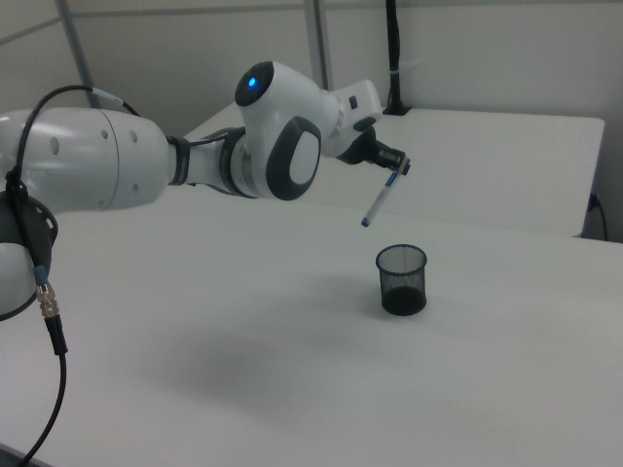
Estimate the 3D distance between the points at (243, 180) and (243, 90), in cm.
11.9
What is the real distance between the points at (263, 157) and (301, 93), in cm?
9.9
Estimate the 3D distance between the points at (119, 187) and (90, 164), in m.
0.04
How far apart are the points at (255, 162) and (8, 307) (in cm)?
35.9
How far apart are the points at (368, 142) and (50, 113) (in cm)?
47.0
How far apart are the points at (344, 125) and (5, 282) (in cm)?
49.4
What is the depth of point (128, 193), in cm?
61.8
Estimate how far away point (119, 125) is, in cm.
60.7
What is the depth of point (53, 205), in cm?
57.7
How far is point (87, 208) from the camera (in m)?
0.62
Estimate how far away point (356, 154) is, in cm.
90.0
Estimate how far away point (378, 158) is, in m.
0.93
